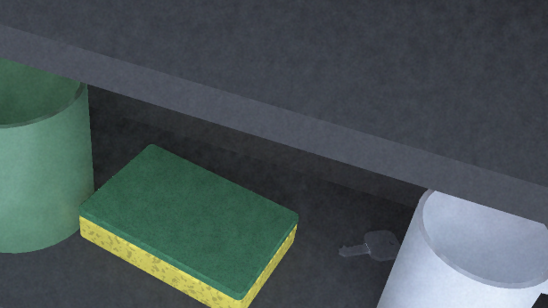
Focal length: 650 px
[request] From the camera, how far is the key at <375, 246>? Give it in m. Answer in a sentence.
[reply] Looking through the camera, the key at <375, 246> is about 0.410 m away.
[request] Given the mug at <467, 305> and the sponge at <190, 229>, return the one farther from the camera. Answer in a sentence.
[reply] Checking the mug at <467, 305> against the sponge at <190, 229>, the farther from the camera turns out to be the sponge.
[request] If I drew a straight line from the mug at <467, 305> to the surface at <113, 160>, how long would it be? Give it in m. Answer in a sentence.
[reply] The mug at <467, 305> and the surface at <113, 160> sit about 0.252 m from each other.
